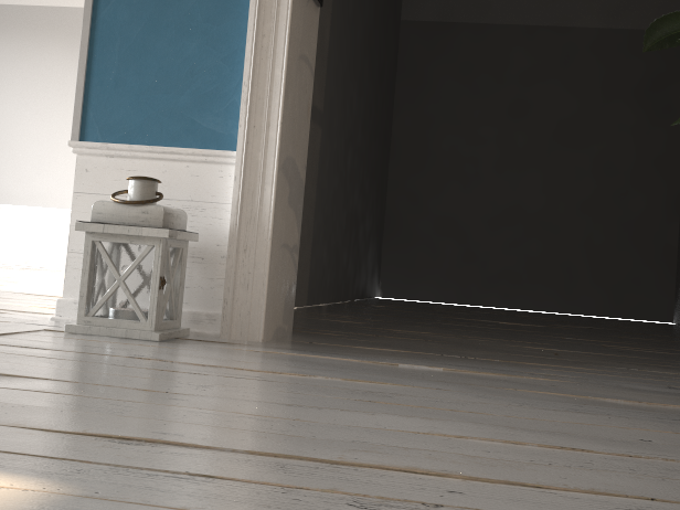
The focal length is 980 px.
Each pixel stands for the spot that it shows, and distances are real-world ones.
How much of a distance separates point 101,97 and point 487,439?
2111 mm

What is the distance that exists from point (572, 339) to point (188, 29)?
2.51 meters

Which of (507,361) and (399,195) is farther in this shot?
(399,195)

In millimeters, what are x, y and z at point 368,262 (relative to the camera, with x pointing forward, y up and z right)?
(8262, -59, 238)

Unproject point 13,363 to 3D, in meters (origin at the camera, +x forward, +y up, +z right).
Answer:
(2.04, -0.22, -0.68)

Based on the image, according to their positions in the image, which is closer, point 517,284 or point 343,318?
point 343,318

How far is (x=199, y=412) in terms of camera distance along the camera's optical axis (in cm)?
161

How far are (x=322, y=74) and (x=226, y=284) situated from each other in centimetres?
298

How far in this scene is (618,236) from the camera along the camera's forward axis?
874 cm

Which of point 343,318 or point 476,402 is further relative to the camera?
point 343,318

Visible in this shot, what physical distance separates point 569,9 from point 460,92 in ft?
4.07

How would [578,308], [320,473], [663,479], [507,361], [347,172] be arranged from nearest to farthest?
1. [320,473]
2. [663,479]
3. [507,361]
4. [347,172]
5. [578,308]

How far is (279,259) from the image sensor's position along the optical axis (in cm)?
321

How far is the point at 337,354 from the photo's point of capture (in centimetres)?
283

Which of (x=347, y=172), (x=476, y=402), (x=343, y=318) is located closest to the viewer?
(x=476, y=402)

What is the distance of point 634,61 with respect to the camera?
8.75 metres

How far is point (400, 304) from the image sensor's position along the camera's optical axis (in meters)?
7.71

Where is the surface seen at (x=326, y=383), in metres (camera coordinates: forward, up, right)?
(2.16, -0.28, -0.03)

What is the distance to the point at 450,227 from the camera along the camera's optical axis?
9.00 m

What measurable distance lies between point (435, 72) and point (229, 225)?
6.26 m

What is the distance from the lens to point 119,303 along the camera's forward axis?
9.41 feet

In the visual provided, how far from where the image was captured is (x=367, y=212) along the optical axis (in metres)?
7.98

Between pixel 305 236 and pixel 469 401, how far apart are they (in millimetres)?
3676
